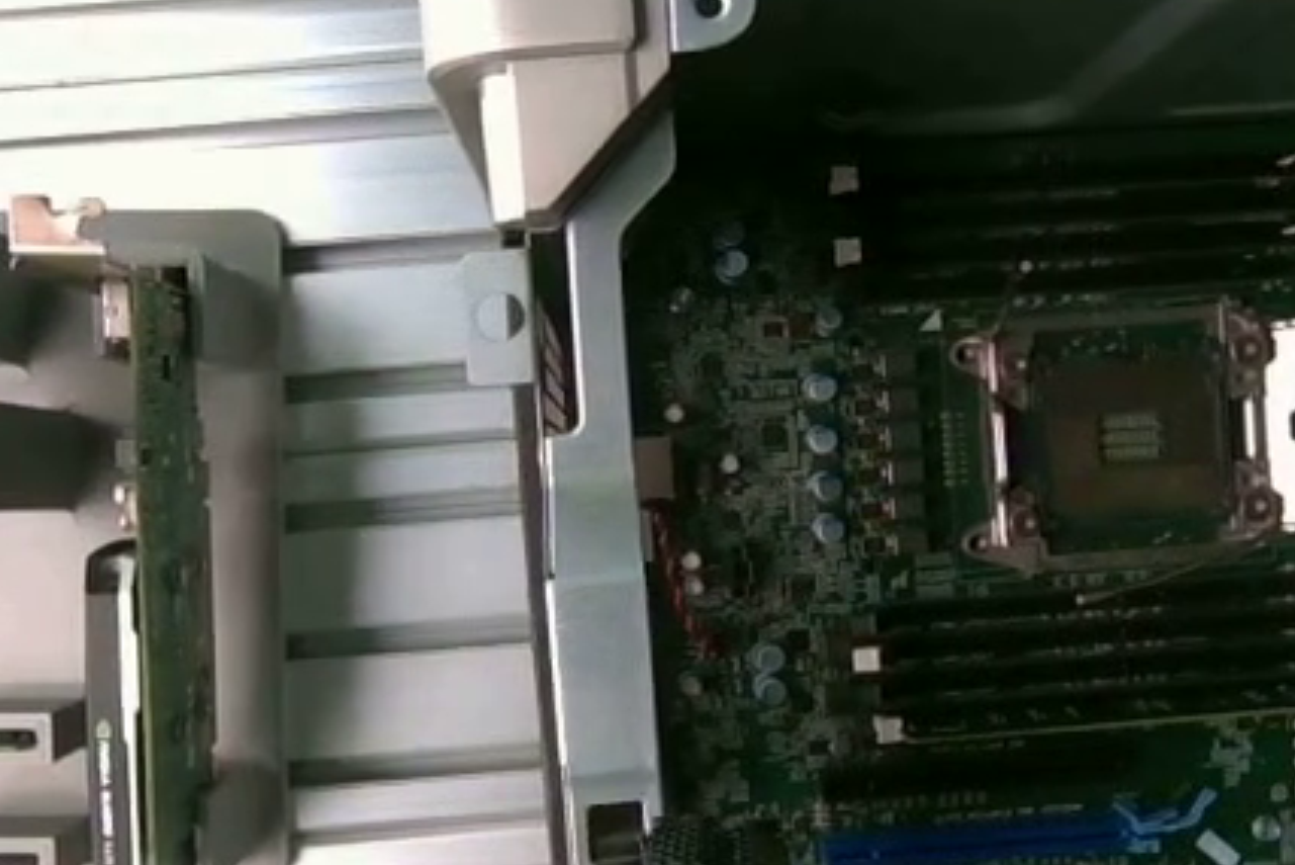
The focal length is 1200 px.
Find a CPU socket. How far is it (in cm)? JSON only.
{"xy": [1120, 426], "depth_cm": 35.2}
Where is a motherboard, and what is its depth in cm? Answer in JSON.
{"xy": [1120, 496], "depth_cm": 35.2}
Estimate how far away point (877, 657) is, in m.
0.336
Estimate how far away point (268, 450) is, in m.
0.362
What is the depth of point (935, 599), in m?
0.351
